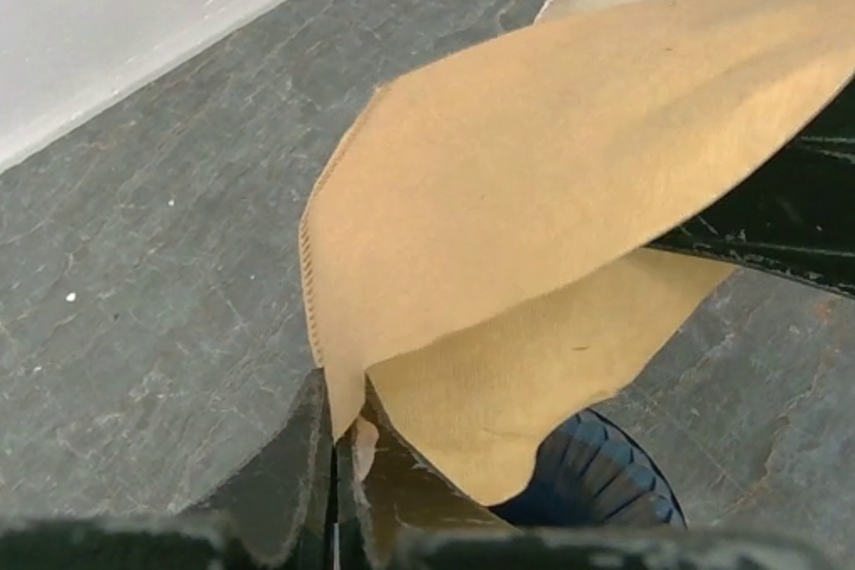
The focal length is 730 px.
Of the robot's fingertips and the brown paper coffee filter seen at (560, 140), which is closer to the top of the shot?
the brown paper coffee filter seen at (560, 140)

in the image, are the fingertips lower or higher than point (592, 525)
higher

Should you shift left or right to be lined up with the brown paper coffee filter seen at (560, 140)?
right

